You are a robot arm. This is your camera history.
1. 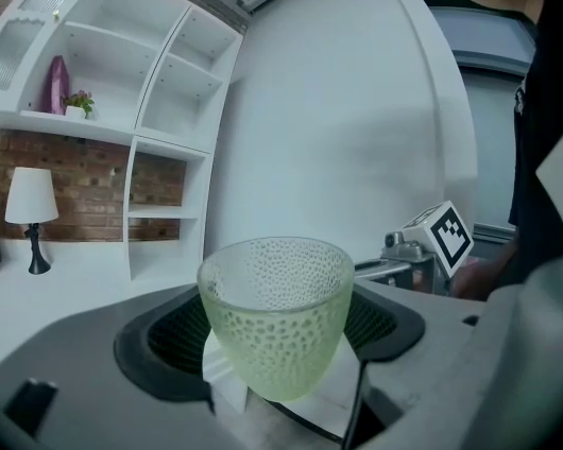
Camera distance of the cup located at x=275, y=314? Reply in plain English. Relative to the camera, the cup located at x=275, y=314 sits at a depth of 4.9 cm.
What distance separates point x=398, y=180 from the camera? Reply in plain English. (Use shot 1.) The camera is separated from point x=398, y=180 by 39.9 cm.
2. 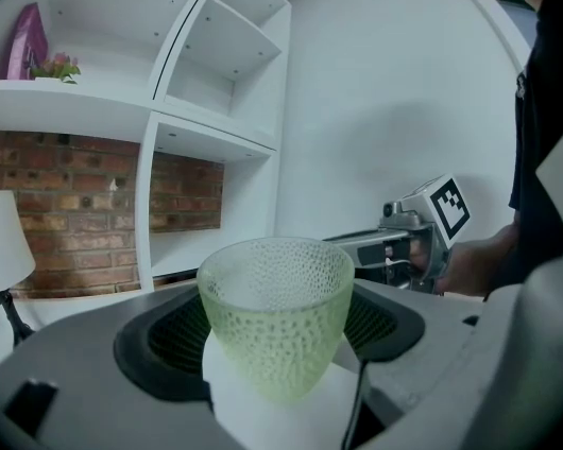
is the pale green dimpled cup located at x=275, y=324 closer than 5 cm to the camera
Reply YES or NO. NO
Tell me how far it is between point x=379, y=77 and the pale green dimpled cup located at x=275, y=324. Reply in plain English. Going straight from point x=379, y=77 to the pale green dimpled cup located at x=275, y=324 covers 67.1 cm.
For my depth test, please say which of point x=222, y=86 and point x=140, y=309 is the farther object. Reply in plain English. Ranking point x=222, y=86 and point x=140, y=309 by depth, the farther comes out as point x=222, y=86.
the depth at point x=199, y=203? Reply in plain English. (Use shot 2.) Relative to the camera, point x=199, y=203 sits at a depth of 55.1 cm.
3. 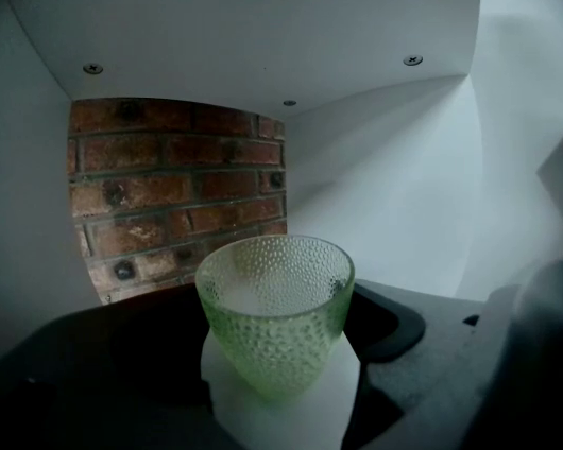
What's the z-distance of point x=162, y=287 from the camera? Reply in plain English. From the look of it, point x=162, y=287 is 21.8 cm from the camera.
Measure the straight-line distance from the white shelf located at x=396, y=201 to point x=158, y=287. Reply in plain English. Going straight from the white shelf located at x=396, y=201 to point x=158, y=287 covers 33.9 cm.
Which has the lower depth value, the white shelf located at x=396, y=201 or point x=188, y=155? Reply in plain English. Of the white shelf located at x=396, y=201 and point x=188, y=155, nearest the camera position is the white shelf located at x=396, y=201.
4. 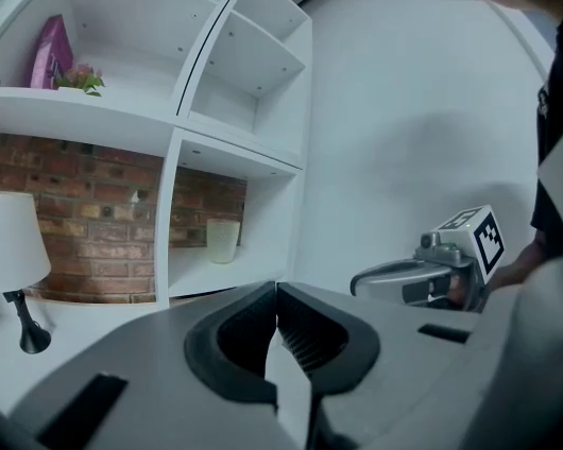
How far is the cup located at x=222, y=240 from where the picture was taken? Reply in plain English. From where the picture was taken, the cup located at x=222, y=240 is about 33.6 cm away.
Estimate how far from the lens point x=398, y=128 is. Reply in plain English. Point x=398, y=128 is at a depth of 37.1 cm.
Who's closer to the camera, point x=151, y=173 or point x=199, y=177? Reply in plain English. Out of point x=151, y=173 and point x=199, y=177, closest to the camera is point x=151, y=173.
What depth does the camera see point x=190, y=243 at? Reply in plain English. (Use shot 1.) Point x=190, y=243 sits 65.3 cm from the camera.
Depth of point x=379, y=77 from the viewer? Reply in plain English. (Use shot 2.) From the look of it, point x=379, y=77 is 34.9 cm from the camera.
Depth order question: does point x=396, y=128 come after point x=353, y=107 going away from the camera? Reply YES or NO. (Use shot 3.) NO
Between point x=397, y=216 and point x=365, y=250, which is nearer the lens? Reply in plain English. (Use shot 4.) Of point x=365, y=250 and point x=397, y=216, nearest the camera position is point x=397, y=216.
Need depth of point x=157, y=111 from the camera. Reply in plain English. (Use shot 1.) Point x=157, y=111 appears at a camera distance of 49.2 cm.
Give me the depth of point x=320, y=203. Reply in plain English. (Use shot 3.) Relative to the camera, point x=320, y=203 sits at a depth of 20.0 cm.
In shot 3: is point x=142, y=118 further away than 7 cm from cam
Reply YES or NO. YES
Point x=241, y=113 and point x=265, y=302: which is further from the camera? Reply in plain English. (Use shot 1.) Of point x=241, y=113 and point x=265, y=302, the one sitting further away is point x=241, y=113.
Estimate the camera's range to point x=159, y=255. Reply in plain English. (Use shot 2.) Seen from the camera, point x=159, y=255 lies at a depth of 25.8 cm.
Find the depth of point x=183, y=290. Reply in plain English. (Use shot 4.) Point x=183, y=290 appears at a camera distance of 22.7 cm.
